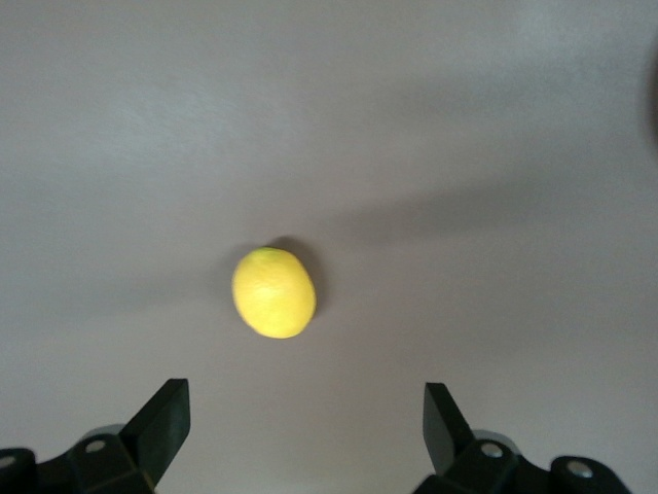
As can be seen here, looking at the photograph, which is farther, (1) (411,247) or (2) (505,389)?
(2) (505,389)

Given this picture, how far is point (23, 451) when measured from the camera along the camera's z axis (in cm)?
10.1

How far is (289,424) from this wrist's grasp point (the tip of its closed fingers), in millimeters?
313

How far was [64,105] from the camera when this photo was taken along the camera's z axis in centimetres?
33.9

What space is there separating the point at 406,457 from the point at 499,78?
40.9cm

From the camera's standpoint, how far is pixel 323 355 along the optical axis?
0.418m

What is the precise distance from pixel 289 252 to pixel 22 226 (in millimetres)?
254

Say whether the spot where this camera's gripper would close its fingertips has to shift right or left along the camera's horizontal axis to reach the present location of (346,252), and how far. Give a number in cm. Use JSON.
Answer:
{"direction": "right", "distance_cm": 2.4}

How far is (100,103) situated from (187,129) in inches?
2.99

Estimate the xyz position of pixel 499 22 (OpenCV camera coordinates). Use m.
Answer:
(0.135, -0.186, 0.320)

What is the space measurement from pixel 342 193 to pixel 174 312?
0.208 m

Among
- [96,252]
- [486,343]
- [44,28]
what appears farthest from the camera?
[486,343]

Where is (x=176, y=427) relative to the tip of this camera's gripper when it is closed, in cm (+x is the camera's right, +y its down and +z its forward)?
(-4.4, -0.1, -2.6)

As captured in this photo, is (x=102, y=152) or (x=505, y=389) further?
(x=505, y=389)

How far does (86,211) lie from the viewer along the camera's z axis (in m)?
0.369

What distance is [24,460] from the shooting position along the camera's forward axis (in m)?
0.097

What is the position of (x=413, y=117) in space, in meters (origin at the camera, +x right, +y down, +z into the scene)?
(0.070, -0.115, 0.344)

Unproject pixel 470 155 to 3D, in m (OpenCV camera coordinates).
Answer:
(0.123, -0.085, 0.353)

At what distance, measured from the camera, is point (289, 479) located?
0.471 metres

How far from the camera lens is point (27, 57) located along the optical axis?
32.7 cm

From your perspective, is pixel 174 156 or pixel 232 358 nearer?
pixel 174 156

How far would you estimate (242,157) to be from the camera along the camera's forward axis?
13.93 inches

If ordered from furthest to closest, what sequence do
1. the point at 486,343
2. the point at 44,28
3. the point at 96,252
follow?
the point at 486,343
the point at 96,252
the point at 44,28

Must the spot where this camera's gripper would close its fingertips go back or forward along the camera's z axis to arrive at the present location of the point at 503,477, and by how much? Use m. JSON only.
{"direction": "back", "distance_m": 0.069}

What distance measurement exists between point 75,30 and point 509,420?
22.20 inches

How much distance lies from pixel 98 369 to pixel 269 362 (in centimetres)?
18.5

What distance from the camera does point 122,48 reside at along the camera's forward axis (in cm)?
32.5
